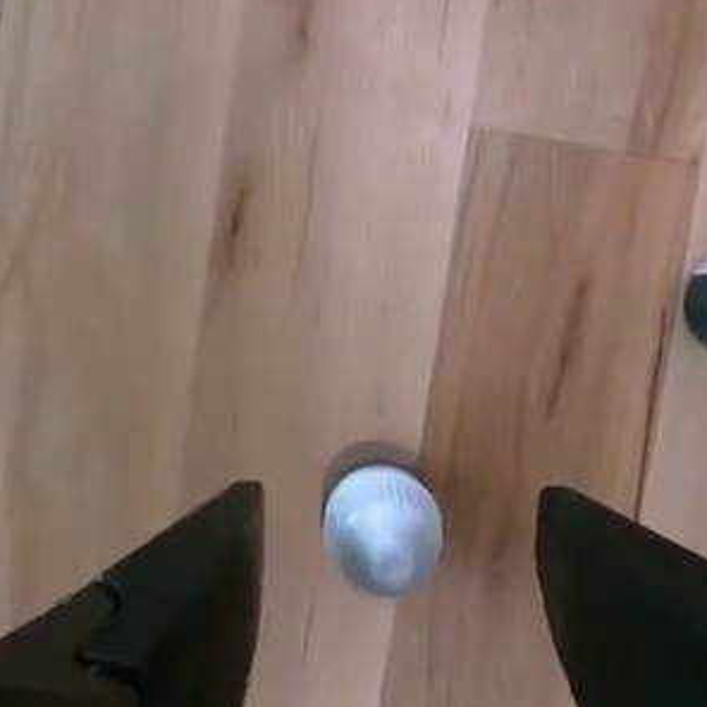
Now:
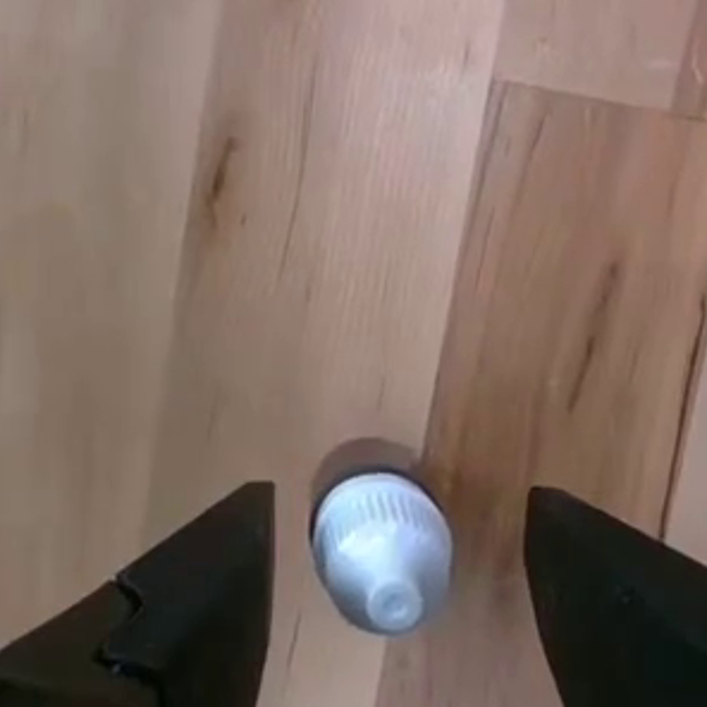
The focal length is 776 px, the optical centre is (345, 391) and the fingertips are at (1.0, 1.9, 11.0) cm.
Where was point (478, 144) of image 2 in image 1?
[460, 183]
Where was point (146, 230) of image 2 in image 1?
[173, 267]
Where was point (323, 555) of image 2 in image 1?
[333, 531]
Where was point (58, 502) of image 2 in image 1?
[98, 500]
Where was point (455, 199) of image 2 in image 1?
[441, 231]
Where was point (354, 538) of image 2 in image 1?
[358, 518]
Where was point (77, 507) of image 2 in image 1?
[115, 504]
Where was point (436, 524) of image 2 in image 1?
[429, 508]
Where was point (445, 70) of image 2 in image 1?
[430, 121]
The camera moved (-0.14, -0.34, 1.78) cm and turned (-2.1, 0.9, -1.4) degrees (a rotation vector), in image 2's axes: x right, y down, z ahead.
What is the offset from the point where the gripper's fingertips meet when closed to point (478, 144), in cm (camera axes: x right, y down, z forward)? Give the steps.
Match in image 1: (460, 183)
Lens distortion: small
With the camera's turn undone = (460, 183) rotated by (2.1, -0.9, 1.4) degrees = (454, 155)
Parallax in x = 454 - 478 = -24 px
Pixels from centre = 454 - 345 = 109 px
Depth = (focal length * move right - pixels from centre * move ahead) / parallax = (776 * (-0.14) - 109 * 1.78) / (-24) = (-108.64 - 194.02) / (-24) = -302.66 / (-24) = 12.6 cm
Right of the camera = (x - centre x) * depth / focal length = (478 - 345) * 12.6 / 776 = 2.2 cm
Down from the camera = (y - centre y) * depth / focal length = (144 - 391) * 12.6 / 776 = -4.0 cm
From the fingertips = (right, down, depth) - fingertips = (2.2, -4.0, 12.6) - (1.0, 1.9, 11.0) = (1.2, -5.9, 1.6) cm
If I closed now, would that point be between the fingertips? no
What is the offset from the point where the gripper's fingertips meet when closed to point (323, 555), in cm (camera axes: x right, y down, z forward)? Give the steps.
Match in image 1: (333, 531)
Lens distortion: small
With the camera's turn undone = (333, 531) rotated by (2.1, -0.9, 1.4) degrees = (318, 501)
Parallax in y = 501 - 555 = -54 px
Pixels from centre = 501 - 391 = 110 px
Depth = (focal length * move down - pixels from centre * move ahead) / parallax = (776 * (-0.34) - 110 * 1.78) / (-54) = (-263.84 - 195.8) / (-54) = -459.64 / (-54) = 8.5 cm
Right of the camera = (x - centre x) * depth / focal length = (323 - 345) * 8.5 / 776 = -0.2 cm
Down from the camera = (y - centre y) * depth / focal length = (555 - 391) * 8.5 / 776 = 1.8 cm
From the fingertips = (right, down, depth) - fingertips = (-0.2, 1.8, 8.5) - (1.0, 1.9, 11.0) = (-1.2, -0.1, -2.5) cm
If I closed now, would that point be between the fingertips? yes
